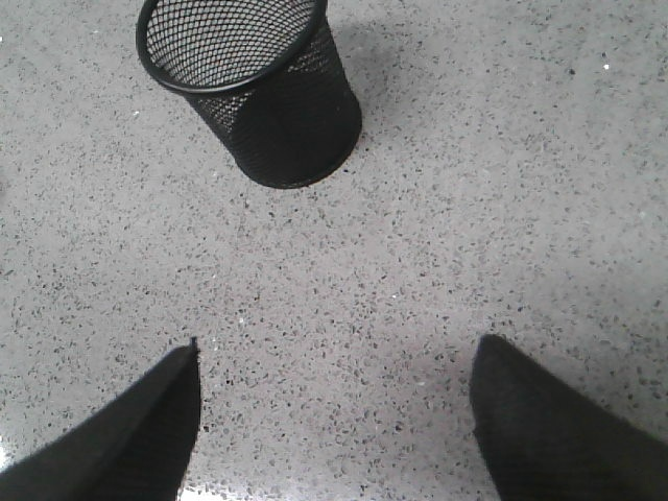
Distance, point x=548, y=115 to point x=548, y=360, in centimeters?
Roughly 12.9 centimeters
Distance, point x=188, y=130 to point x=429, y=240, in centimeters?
Roughly 17.4 centimeters
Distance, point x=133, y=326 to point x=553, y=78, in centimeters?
Roughly 26.9 centimeters
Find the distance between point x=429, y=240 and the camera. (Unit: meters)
Roughly 0.263 meters
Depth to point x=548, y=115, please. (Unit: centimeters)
Roughly 27.2 centimeters
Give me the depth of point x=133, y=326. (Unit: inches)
Roughly 11.4 inches
